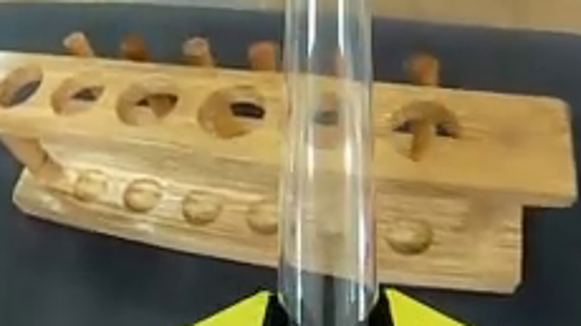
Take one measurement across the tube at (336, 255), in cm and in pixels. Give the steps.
Real span ≈ 1.9 cm
Opposite edges: (281, 255), (375, 255)
Apparent span = 375 - 281 = 94 px
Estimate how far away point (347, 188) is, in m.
0.108
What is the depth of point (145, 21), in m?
0.318
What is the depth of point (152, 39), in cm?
30.7
